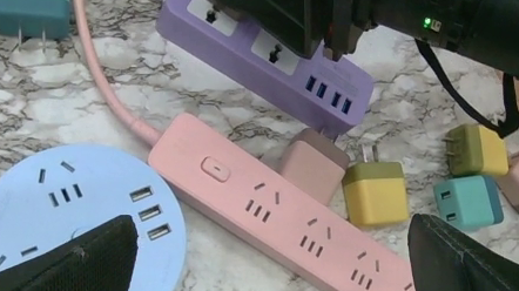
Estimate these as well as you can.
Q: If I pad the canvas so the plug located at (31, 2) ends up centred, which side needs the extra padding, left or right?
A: left
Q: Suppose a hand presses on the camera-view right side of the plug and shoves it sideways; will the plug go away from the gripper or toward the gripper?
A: away from the gripper
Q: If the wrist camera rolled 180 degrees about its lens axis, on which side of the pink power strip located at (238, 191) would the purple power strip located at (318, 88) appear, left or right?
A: left
